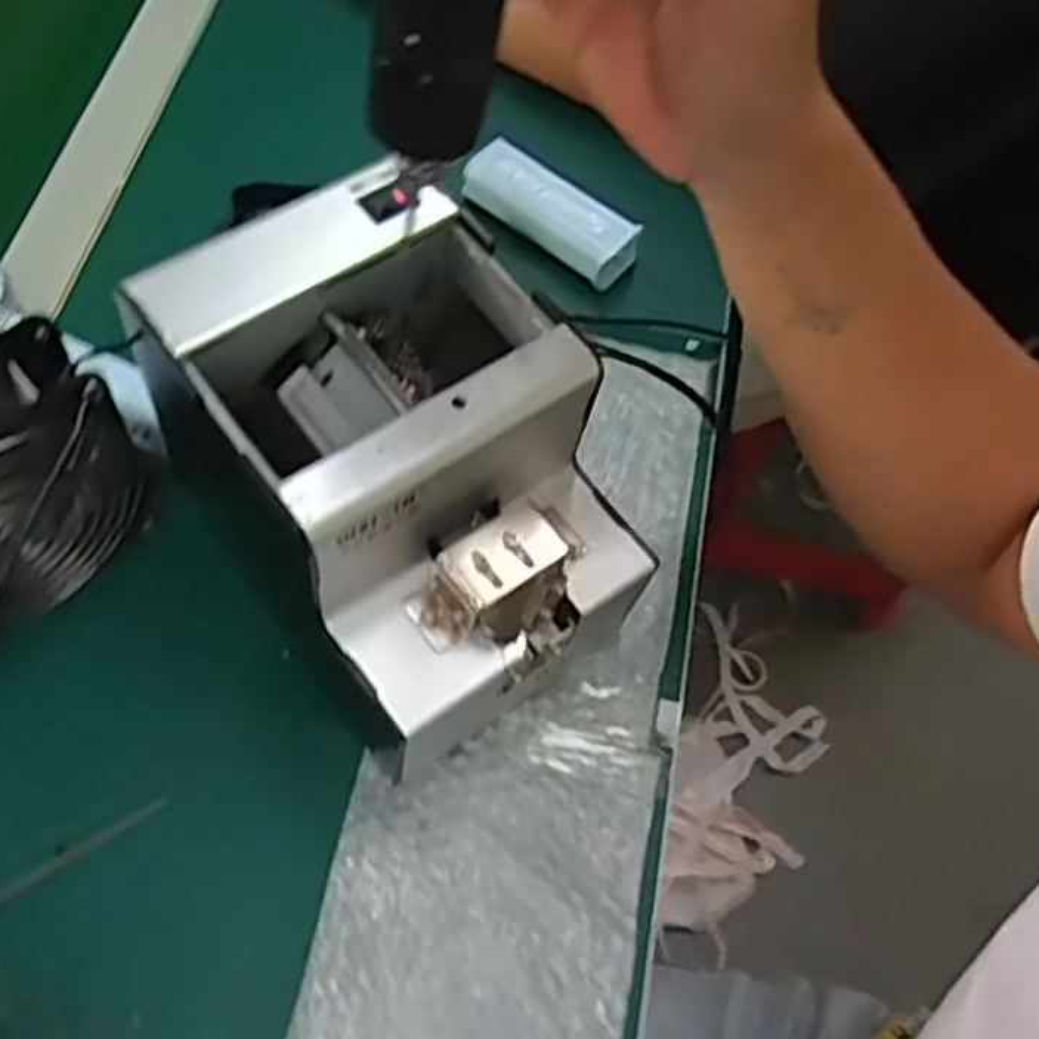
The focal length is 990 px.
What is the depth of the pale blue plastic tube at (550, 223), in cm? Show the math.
Edge pixels: (473, 154), (633, 266)
True size ≈ 10.8 cm
Size in the image = √((633 - 473)² + (266 - 154)²) = 195 px
Depth = focal length × true size / size in the image = 990 × 10.8 / 195 = 54.8 cm
